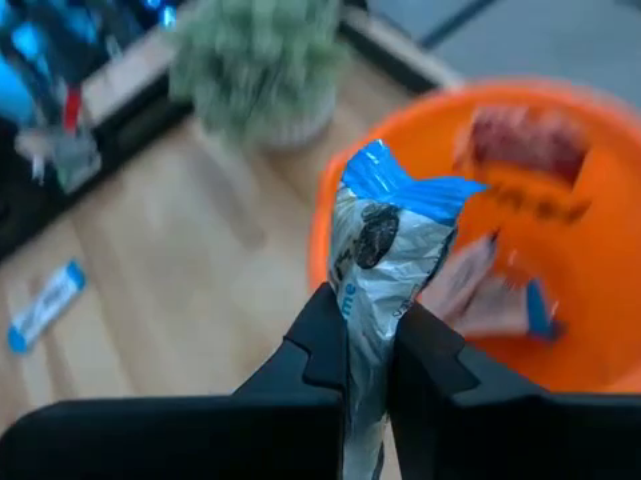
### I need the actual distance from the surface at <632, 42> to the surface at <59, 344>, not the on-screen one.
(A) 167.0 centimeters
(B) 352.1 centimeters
A

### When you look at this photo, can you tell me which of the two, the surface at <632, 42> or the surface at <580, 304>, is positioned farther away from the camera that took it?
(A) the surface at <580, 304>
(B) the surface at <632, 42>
B

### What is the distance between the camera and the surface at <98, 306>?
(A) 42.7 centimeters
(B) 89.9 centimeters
A

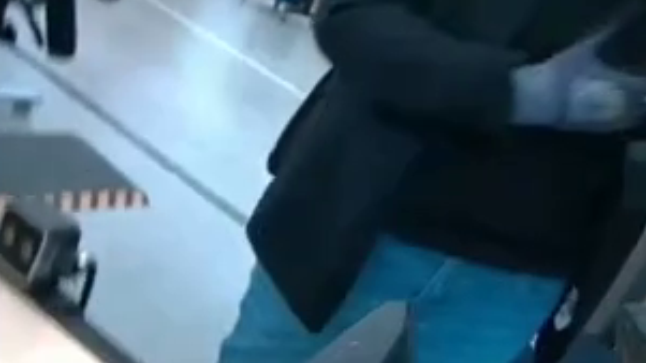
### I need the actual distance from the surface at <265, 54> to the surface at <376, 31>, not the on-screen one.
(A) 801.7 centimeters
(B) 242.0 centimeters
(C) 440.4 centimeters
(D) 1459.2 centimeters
C

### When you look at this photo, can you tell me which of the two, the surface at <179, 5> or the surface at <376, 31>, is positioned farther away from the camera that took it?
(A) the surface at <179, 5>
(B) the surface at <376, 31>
A

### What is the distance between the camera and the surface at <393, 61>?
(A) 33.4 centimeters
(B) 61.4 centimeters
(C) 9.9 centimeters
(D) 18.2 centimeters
B

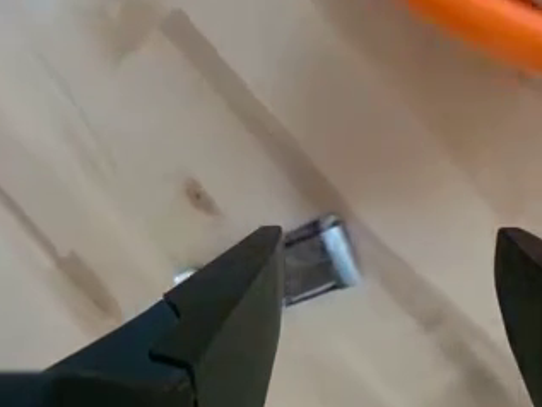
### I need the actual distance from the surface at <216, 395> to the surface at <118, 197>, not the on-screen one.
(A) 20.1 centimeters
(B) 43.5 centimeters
A

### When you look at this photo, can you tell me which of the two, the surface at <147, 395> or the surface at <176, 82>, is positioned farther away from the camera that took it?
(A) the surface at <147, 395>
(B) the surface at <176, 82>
B

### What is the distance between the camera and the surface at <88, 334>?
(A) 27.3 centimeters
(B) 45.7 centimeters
A

